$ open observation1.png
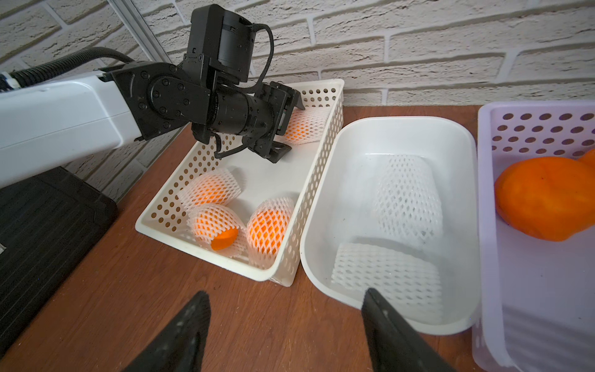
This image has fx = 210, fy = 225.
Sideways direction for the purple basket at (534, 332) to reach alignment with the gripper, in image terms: left.
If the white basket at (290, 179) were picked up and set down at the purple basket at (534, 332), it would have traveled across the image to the right.
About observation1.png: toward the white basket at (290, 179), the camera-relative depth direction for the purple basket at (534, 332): farther
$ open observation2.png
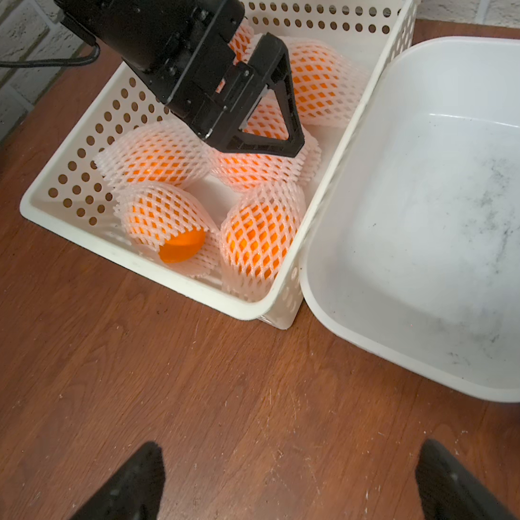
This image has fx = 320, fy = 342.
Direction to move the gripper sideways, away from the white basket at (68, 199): right.
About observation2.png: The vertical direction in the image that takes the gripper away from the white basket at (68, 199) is down.
